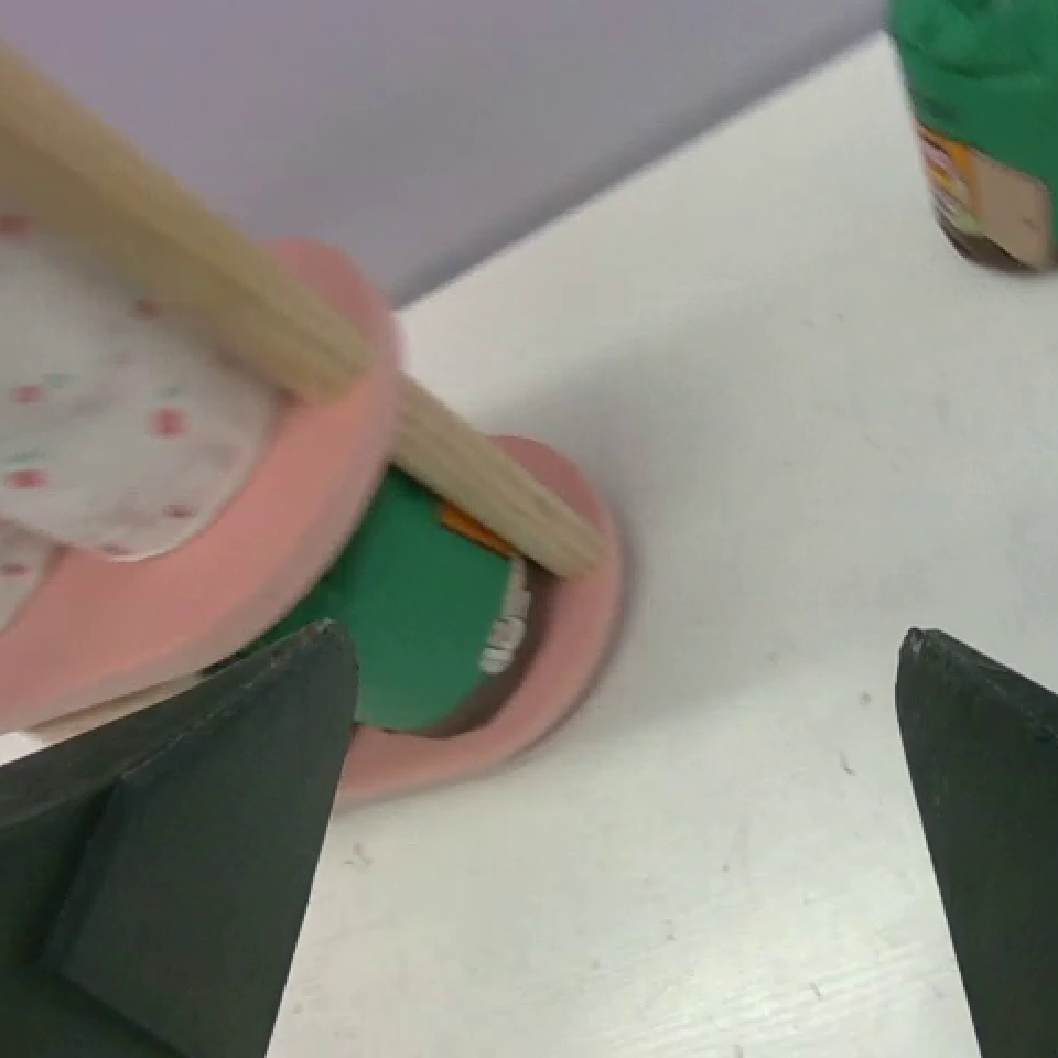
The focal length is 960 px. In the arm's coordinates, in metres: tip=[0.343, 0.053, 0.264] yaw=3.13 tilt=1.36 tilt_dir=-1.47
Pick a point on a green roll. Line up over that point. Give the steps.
Green roll: at (1056, 82)
Going straight down, the gripper lands at: (954, 849)
Error right in the image ≈ 0.094 m
Error up in the image ≈ 0.247 m
Image right, in the arm's axes = (cos(yaw), sin(yaw)) = (cos(3.13), sin(3.13)) = (-1.000, 0.012)
Image up, in the arm's axes = (-sin(yaw), cos(yaw)) = (-0.012, -1.000)
Move = error right × image right + error up × image up = 0.094 × (-1.000, 0.012) + 0.247 × (-0.012, -1.000) = (-0.097, -0.246) m
New position = tip + move = (0.343, 0.053) + (-0.097, -0.246) = (0.246, -0.193) m
Length of the move = √((-0.097)² + (-0.246)²) = 0.264 m
Lined up before moving (within 0.02 m)? 0.264 ≥ 0.02, so no
